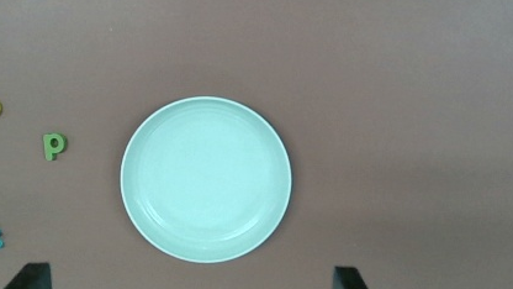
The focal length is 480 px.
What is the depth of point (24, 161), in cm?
58.3
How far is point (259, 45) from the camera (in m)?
0.560
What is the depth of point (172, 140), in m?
0.567
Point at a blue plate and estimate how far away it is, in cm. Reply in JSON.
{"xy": [206, 178], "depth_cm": 57.3}
